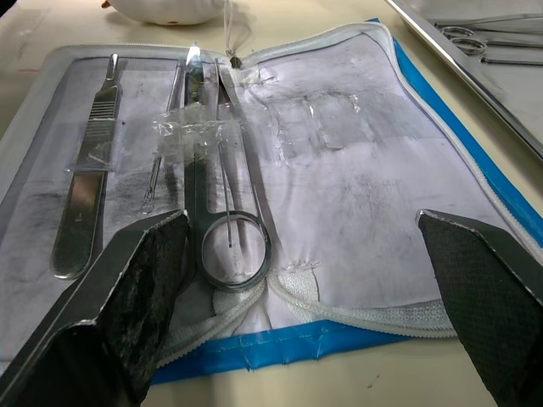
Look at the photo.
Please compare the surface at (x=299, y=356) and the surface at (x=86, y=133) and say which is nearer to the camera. the surface at (x=299, y=356)
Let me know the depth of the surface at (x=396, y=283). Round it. 4 in
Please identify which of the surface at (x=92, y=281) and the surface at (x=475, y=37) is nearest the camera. the surface at (x=92, y=281)
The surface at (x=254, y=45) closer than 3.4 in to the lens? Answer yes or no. no
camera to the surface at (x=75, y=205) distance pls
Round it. 4 in
